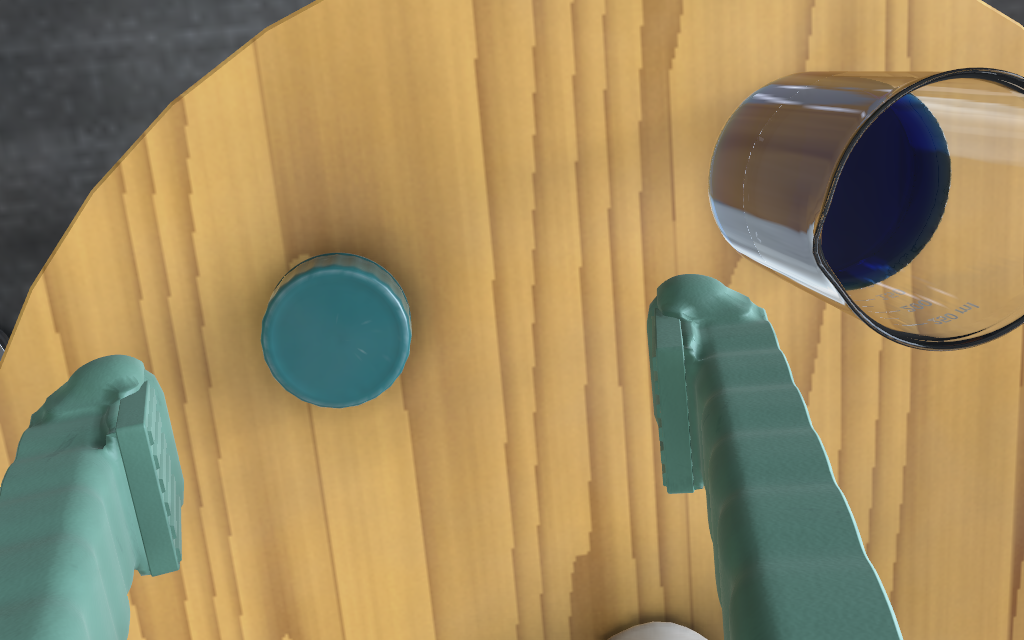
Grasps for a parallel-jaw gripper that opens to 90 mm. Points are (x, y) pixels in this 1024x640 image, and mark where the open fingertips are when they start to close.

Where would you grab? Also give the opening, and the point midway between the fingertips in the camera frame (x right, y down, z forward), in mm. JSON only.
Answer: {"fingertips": [[230, 306], [441, 342]], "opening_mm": 69, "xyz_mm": [-57, 2, 320]}

